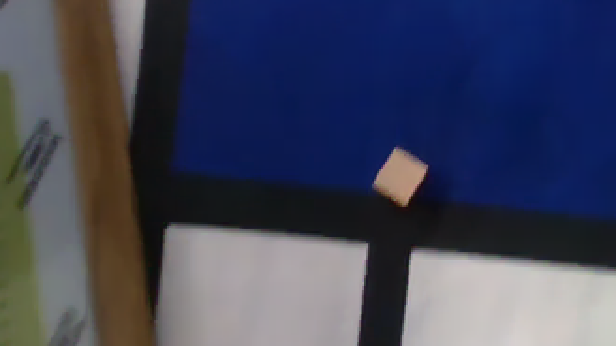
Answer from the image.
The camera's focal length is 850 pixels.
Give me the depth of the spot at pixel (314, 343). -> Estimated at 41 centimetres.
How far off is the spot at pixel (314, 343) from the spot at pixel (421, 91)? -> Roughly 13 centimetres in a straight line.
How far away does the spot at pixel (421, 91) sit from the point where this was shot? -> About 41 centimetres from the camera.
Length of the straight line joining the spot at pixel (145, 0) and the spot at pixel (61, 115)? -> approx 7 centimetres
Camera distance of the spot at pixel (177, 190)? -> Close to 42 centimetres.
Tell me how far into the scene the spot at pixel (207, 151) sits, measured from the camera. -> Roughly 42 centimetres from the viewpoint.
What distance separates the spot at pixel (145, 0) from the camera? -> Its depth is about 43 centimetres.
